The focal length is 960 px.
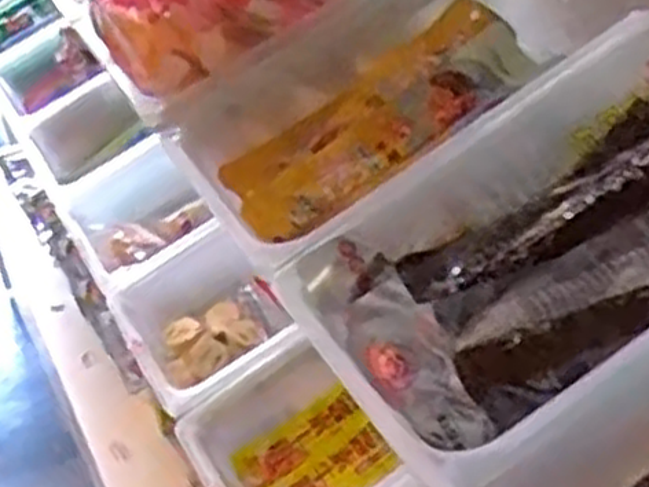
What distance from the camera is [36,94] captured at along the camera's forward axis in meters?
1.32

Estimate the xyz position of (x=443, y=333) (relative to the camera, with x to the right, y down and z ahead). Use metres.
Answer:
(0.062, 0.047, 0.506)

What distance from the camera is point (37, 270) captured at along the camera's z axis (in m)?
1.70

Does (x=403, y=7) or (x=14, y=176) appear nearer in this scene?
(x=403, y=7)

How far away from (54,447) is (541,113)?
47.03 inches

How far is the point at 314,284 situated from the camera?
1.871 ft

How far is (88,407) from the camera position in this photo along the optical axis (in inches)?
50.44

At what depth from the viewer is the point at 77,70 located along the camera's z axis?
126.9 cm

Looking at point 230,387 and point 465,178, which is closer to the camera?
point 465,178

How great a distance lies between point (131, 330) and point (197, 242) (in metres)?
0.12

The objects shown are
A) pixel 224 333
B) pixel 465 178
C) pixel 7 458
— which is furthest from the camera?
pixel 7 458

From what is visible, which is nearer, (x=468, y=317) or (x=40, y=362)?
(x=468, y=317)

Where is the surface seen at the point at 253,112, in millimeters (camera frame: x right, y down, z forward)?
(-54, -99, 729)

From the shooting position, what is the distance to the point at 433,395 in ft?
1.62

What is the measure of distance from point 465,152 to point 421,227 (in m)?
0.06

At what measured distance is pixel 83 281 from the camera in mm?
1379

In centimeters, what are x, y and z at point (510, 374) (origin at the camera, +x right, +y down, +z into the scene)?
(9.6, 6.8, 49.8)

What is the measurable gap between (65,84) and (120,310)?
15.96 inches

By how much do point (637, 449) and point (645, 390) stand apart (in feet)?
0.11

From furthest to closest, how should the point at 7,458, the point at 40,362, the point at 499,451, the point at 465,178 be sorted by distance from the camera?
the point at 40,362 > the point at 7,458 > the point at 465,178 > the point at 499,451

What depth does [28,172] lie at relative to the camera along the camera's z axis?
1.57m

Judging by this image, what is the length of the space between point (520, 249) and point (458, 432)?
0.377ft

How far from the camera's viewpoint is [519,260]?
541 mm
